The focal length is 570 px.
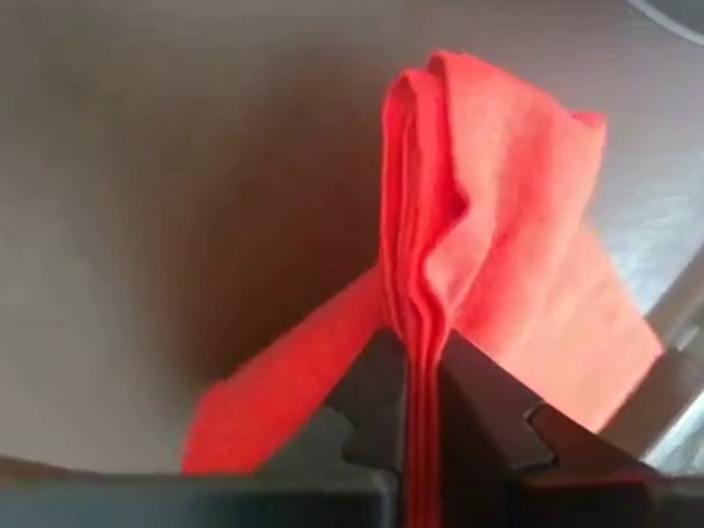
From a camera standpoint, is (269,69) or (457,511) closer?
(457,511)

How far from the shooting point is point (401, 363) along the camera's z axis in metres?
0.087

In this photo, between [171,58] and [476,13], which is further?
[476,13]

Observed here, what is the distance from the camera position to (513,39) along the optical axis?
16.2 cm

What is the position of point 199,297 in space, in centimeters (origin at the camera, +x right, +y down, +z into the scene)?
(-4.2, 0.9, 15.6)

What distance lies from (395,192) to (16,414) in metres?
0.115

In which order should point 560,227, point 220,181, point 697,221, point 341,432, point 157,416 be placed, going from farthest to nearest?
point 697,221 → point 157,416 → point 220,181 → point 560,227 → point 341,432

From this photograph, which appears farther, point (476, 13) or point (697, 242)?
point (697, 242)

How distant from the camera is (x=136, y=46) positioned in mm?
124

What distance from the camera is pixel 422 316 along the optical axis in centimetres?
9.3

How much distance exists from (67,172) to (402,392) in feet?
0.312

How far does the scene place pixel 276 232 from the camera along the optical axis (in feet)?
0.517

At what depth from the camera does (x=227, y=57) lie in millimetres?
133

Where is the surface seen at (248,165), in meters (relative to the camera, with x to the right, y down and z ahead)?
(-0.027, -0.025, 0.146)

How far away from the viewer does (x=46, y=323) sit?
14.0cm

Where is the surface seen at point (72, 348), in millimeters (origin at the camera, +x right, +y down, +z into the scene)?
(-72, 22, 146)

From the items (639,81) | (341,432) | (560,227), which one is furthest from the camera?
(639,81)

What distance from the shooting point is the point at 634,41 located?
0.180m

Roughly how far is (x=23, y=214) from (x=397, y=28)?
3.98 inches

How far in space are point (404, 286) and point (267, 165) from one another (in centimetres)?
6.7

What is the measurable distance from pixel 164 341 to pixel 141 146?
0.179 ft

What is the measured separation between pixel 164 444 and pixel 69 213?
0.254 ft

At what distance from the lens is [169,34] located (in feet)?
0.411
